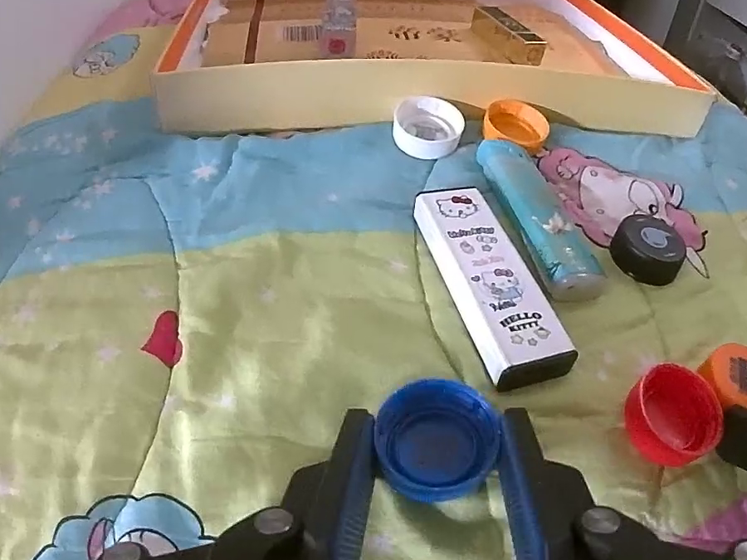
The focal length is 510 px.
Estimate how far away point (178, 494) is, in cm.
10.6
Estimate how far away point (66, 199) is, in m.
0.167
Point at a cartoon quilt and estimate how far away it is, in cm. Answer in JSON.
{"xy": [278, 293], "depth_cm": 15.2}
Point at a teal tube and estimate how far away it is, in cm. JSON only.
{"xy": [541, 230], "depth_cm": 17.5}
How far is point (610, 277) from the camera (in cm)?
18.1
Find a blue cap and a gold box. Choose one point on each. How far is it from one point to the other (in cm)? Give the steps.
Blue cap: at (436, 447), depth ≈ 12.2 cm
Gold box: at (512, 34), depth ≈ 29.0 cm
Difference across the image ≈ 20.6 cm
Depth difference = 29.0 − 12.2 = 16.8 cm
Distance = √(difference across the image² + depth difference²) = √(20.6² + 16.8²) = 26.6 cm
